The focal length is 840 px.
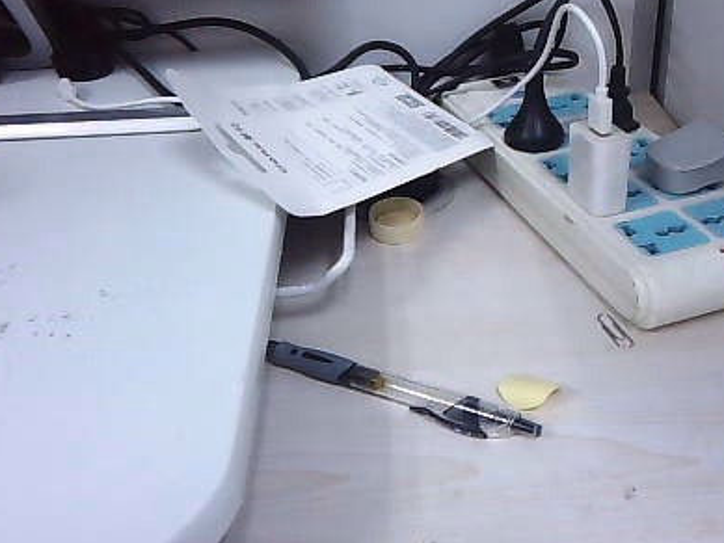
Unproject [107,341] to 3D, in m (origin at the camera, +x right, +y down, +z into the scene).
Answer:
(-0.094, 0.026, 0.325)

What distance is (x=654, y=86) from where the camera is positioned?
61.7 cm

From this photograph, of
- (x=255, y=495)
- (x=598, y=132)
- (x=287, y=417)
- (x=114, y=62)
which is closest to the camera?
(x=255, y=495)

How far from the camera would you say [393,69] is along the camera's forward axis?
1.937ft

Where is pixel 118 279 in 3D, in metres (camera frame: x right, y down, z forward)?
(-0.100, 0.003, 0.361)

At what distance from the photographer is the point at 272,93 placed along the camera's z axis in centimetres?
49.2

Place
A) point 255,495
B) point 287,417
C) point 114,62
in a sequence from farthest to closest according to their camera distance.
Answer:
point 114,62 → point 287,417 → point 255,495

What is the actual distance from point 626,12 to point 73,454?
19.60 inches

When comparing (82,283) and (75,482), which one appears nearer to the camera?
(75,482)

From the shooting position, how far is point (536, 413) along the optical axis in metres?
0.353

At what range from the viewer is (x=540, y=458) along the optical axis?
331 mm

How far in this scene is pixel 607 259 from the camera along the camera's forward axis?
0.396 meters

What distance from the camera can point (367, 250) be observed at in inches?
18.63

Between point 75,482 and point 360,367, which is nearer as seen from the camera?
point 75,482

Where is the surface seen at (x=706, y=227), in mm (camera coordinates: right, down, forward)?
(168, -21, 402)

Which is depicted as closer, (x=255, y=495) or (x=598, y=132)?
(x=255, y=495)

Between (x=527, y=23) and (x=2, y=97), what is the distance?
354 mm

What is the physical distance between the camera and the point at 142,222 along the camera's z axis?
1.322 feet

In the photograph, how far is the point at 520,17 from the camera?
597mm

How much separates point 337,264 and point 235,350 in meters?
0.105

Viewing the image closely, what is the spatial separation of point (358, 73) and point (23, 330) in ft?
0.879

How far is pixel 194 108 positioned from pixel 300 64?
4.73 inches

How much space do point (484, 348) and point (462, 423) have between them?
0.051 meters
